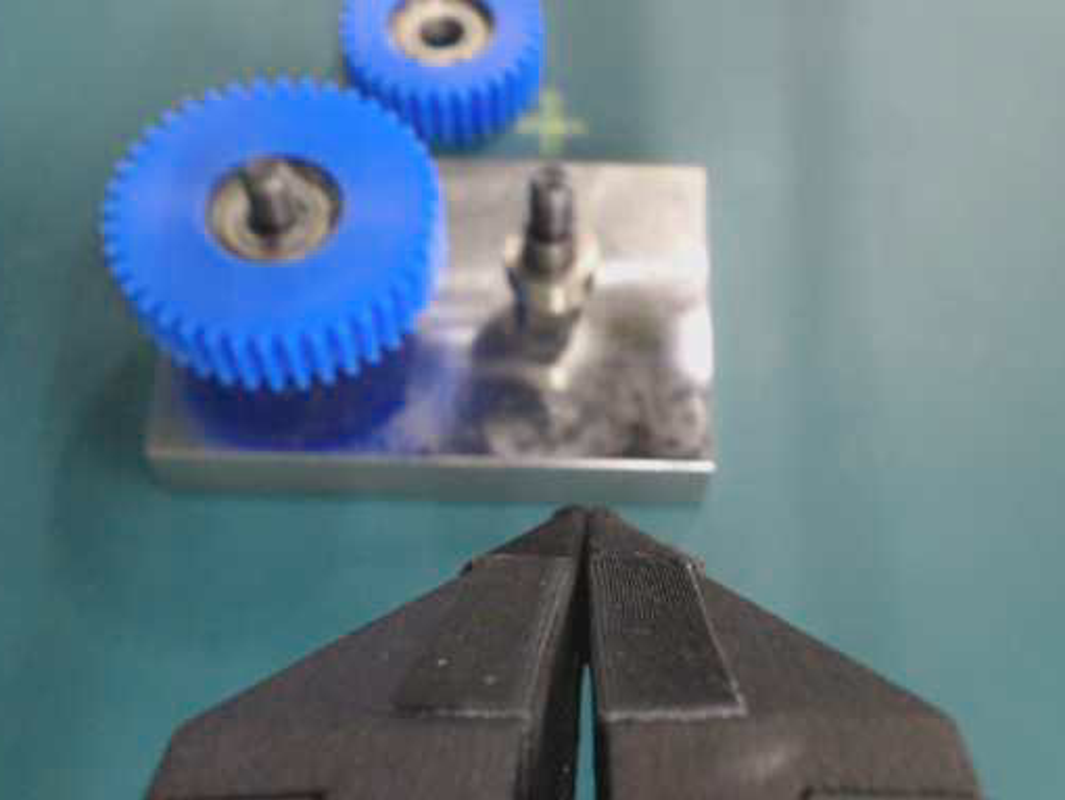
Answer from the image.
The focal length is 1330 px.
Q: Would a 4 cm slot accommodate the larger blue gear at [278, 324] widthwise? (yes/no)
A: No
